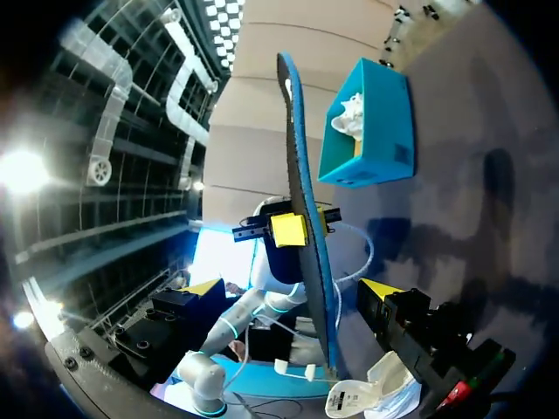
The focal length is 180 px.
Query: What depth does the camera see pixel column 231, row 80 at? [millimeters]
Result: Roughly 1711 mm.
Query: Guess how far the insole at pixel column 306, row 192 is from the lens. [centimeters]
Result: About 10.4 cm.
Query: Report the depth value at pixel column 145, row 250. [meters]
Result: Pixel column 145, row 250 sits about 3.889 m away.
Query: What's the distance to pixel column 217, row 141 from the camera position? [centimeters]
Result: 170.3 cm, roughly.
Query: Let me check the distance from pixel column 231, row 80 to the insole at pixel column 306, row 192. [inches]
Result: Close to 94.3 in.
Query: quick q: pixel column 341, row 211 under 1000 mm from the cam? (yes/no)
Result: Yes.
